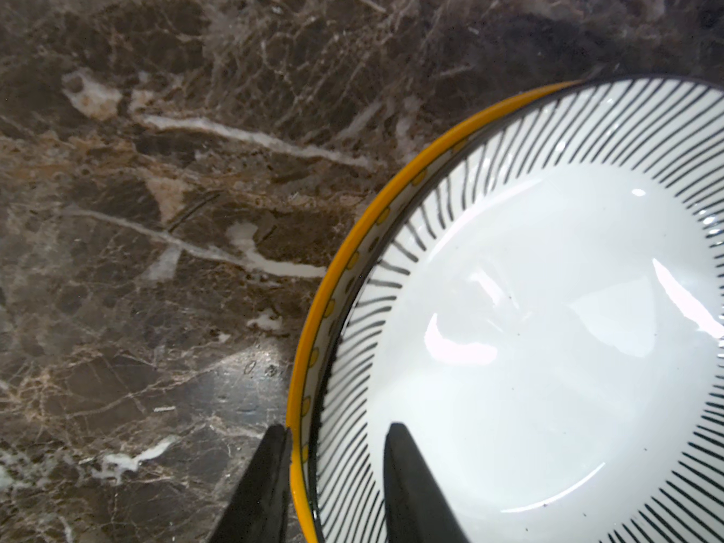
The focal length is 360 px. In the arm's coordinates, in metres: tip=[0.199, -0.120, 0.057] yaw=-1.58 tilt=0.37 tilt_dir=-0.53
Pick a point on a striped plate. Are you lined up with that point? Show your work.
Striped plate: at (574, 285)
Where the gripper would land: (325, 430)
Gap right in the image ~ 0.098 m
Gap up in the image ~ 0.030 m
Image right, in the arm's axes = (cos(yaw), sin(yaw)) = (cos(-1.58), sin(-1.58)) = (-0.009, -1.000)
Image up, in the arm's axes = (-sin(yaw), cos(yaw)) = (1.000, -0.009)
Move = gap right * image right + gap up * image up = 0.098 * (-0.009, -1.000) + 0.030 * (1.000, -0.009) = (0.029, -0.098) m
New position = tip + move = (0.199, -0.120) + (0.029, -0.098) = (0.228, -0.218) m
Length of the move = sqrt(0.029**2 + (-0.098)**2) = 0.102 m
Lined up (within 0.02 m)? 0.102 >= 0.02, so no
